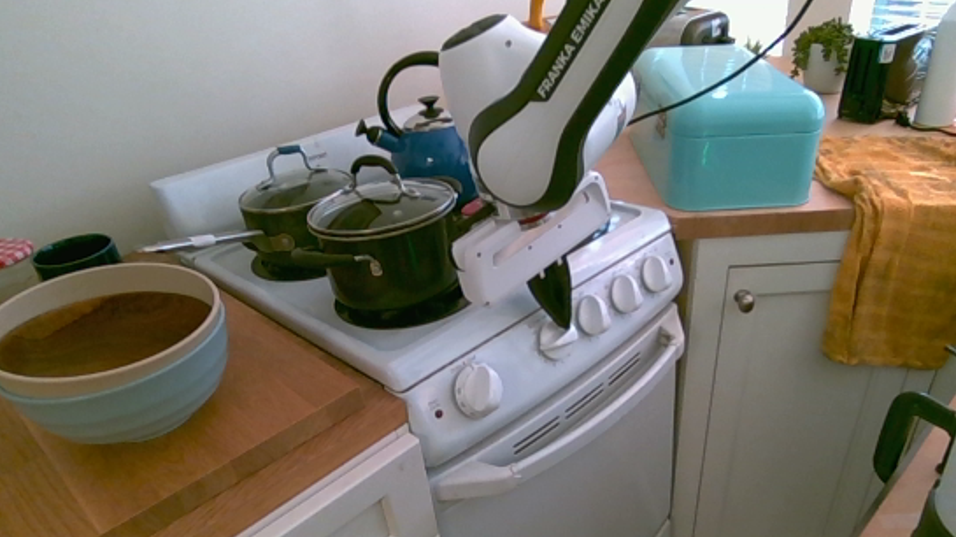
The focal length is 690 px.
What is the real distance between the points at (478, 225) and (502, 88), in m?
0.139
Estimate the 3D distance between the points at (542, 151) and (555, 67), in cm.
6.3
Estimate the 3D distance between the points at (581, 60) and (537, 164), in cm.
8.5
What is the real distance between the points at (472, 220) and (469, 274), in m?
0.055
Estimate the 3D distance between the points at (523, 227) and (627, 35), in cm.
28.3
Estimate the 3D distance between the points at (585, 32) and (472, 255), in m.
0.275
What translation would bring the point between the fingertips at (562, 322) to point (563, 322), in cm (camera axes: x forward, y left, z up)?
-1.4, -0.1, -0.1
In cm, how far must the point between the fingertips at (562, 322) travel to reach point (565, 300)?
3.4
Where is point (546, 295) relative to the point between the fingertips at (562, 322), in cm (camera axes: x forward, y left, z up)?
-4.7, 2.1, 2.8
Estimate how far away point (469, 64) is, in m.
0.612
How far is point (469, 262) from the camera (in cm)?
70.5
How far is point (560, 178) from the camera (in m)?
0.547
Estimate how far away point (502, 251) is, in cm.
72.7
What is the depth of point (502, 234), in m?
0.714
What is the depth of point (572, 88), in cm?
49.7
